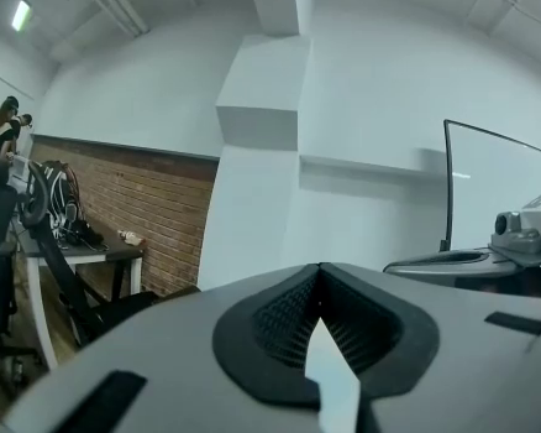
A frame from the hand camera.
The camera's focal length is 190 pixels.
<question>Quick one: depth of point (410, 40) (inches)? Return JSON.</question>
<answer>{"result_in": 27}</answer>
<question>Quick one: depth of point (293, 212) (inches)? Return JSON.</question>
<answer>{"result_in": 37}</answer>
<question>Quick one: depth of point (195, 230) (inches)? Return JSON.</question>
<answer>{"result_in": 48}</answer>
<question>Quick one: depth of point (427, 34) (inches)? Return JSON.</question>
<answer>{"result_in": 25}</answer>
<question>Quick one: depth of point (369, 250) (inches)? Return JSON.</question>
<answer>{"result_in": 36}</answer>
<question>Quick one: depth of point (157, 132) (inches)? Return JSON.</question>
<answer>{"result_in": 46}</answer>
